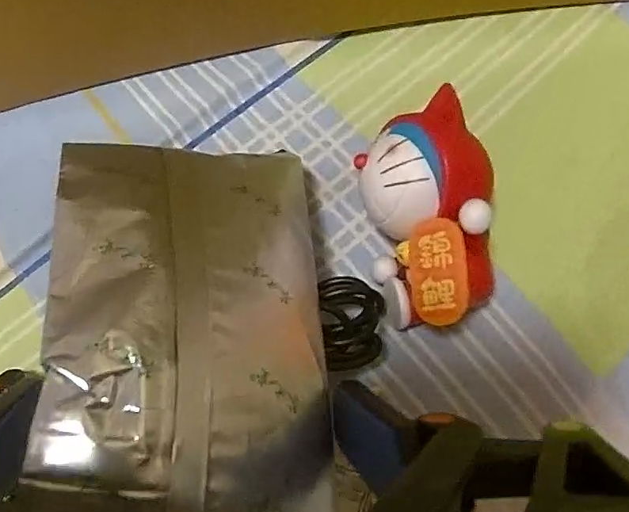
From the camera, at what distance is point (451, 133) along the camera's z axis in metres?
0.182

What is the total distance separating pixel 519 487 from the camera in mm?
90

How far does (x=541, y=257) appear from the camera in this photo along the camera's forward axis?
21.2cm

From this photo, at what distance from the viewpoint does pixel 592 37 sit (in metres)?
0.247

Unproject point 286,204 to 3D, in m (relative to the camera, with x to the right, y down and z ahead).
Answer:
(-0.008, -0.016, 0.178)

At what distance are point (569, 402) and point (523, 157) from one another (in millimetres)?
96

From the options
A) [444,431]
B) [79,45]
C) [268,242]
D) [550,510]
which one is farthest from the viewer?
[79,45]

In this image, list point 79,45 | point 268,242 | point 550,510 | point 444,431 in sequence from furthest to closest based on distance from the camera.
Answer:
point 79,45 → point 268,242 → point 444,431 → point 550,510

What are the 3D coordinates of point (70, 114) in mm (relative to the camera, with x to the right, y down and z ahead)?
(-109, -65, 248)

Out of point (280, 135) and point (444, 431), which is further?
point (280, 135)

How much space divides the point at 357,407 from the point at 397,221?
0.077 meters

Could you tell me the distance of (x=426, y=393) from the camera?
19.8 centimetres

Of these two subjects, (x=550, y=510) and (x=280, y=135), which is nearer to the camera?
(x=550, y=510)

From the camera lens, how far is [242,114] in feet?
0.795

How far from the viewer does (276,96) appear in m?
0.245

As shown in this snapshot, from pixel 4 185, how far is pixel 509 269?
215 mm

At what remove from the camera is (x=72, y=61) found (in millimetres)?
231

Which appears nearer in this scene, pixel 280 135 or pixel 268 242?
pixel 268 242

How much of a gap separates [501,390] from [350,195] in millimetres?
92

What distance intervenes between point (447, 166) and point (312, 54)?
0.103 metres

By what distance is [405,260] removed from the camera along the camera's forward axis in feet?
0.616

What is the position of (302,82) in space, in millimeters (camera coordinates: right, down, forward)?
(-4, -74, 246)

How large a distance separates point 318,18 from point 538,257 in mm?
133
